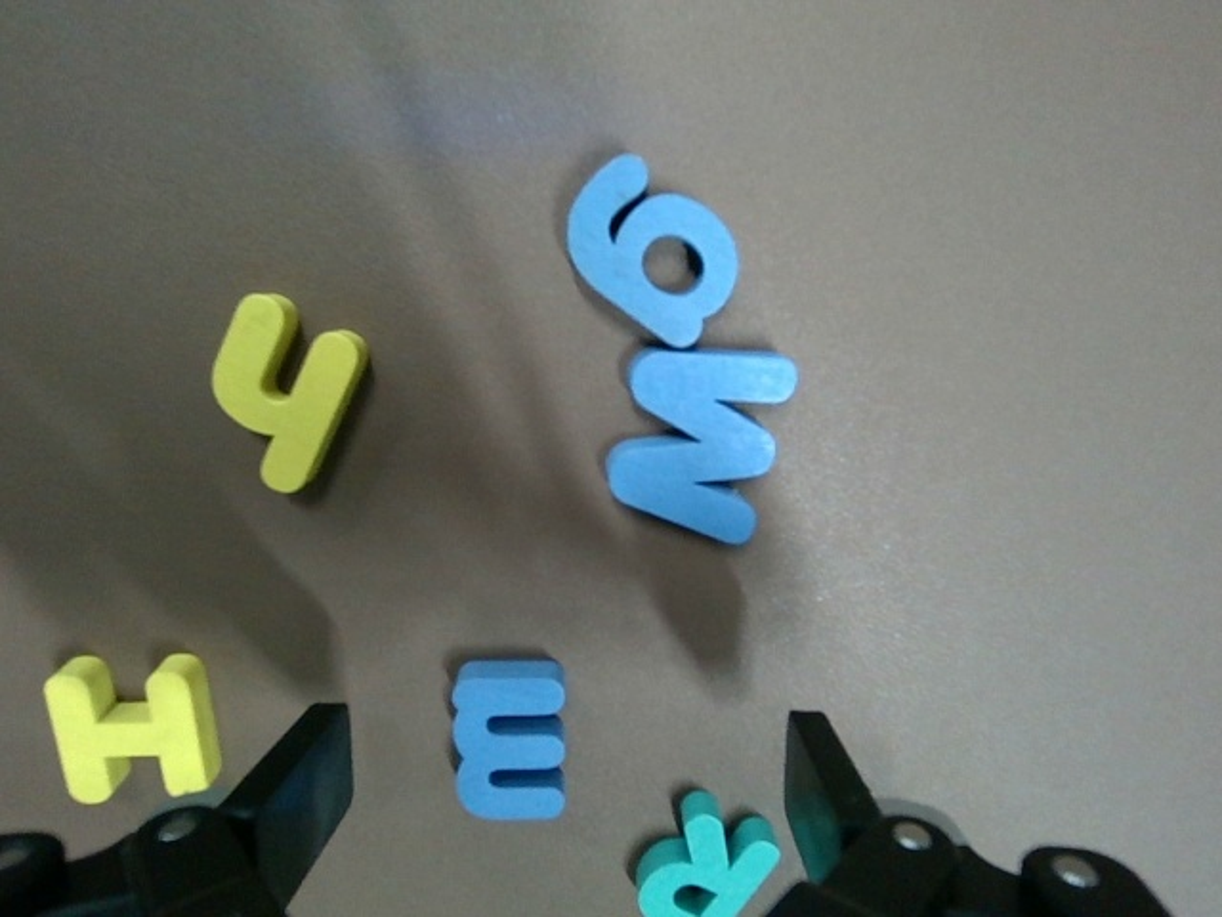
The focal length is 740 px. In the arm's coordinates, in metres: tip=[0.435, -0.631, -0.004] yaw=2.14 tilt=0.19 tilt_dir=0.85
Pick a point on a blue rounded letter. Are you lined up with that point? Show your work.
Blue rounded letter: pixel (653, 251)
Where the gripper would land: (570, 746)
Gap right in the image ~ 0.020 m
Gap up in the image ~ 0.105 m
Image right, in the arm's axes = (cos(yaw), sin(yaw)) = (cos(2.14), sin(2.14)) = (-0.539, 0.842)
Image up, in the arm's axes = (-sin(yaw), cos(yaw)) = (-0.842, -0.539)
Move = gap right * image right + gap up * image up = 0.020 * (-0.539, 0.842) + 0.105 * (-0.842, -0.539) = (-0.099, -0.040) m
Target = tip + move = (0.435, -0.631) + (-0.099, -0.040) = (0.336, -0.671) m
Distance to move = sqrt((-0.099)**2 + (-0.040)**2) = 0.107 m
Lined up (within 0.02 m)? 0.107 >= 0.02, so no
